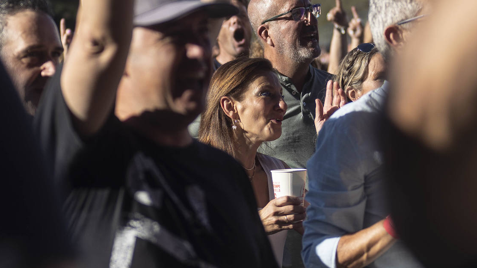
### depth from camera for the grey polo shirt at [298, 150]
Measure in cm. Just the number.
261.7

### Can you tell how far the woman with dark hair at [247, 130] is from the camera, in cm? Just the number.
233.7

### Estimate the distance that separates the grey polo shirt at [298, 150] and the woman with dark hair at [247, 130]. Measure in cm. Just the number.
32.3

